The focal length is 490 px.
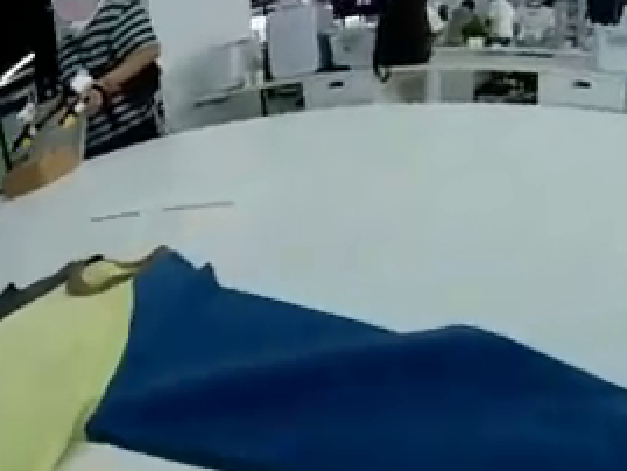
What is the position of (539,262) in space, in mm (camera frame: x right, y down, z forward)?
(149, 14, 307)

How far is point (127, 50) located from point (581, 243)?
1854mm

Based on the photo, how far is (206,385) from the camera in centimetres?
24.4

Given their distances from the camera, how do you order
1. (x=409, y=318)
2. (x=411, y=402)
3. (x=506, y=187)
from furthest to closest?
(x=506, y=187) > (x=409, y=318) > (x=411, y=402)

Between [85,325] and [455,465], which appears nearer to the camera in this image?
[455,465]

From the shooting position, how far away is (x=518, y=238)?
34.5 centimetres

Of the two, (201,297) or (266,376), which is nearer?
(266,376)

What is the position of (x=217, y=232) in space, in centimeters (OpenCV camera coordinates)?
(-9.4, -0.7, 48.7)

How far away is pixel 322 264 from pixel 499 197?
18.3cm

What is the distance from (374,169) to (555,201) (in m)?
0.228

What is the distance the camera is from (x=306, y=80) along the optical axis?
2.570m

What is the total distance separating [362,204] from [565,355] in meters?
0.281

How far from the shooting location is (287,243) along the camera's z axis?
0.415 m

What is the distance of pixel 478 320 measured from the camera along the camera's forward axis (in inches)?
10.15

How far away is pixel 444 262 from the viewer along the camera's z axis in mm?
330

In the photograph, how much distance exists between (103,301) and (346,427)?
0.880ft

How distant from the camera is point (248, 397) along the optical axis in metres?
0.230

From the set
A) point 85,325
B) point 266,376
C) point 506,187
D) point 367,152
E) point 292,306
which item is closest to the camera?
point 266,376

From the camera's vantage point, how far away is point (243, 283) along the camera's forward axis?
0.365m

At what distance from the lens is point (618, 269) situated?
28.6 cm

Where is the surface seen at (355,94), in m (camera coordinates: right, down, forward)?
(0.171, -0.728, 2.476)

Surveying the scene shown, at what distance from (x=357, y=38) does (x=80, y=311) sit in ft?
7.773

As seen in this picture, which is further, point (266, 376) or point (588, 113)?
point (588, 113)
